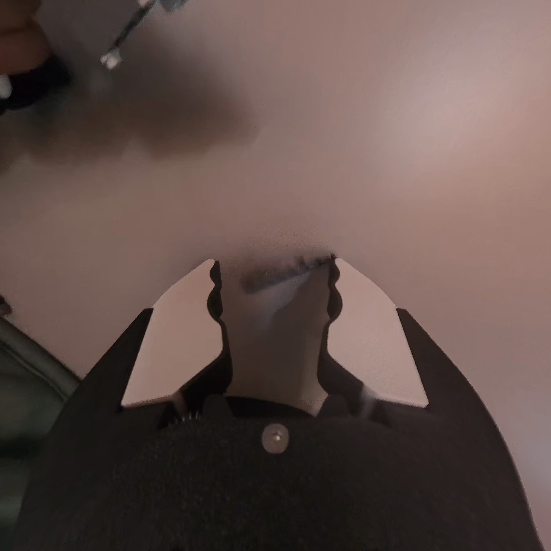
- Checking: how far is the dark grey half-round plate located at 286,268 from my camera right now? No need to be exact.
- The photo places the dark grey half-round plate located at 286,268 at a depth of 6 inches.
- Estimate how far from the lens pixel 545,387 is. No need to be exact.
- Looking through the camera, pixel 545,387 is about 6 inches away.
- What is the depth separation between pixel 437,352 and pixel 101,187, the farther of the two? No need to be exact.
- Along the optical axis, pixel 101,187 is offset behind pixel 437,352 by 3 inches.
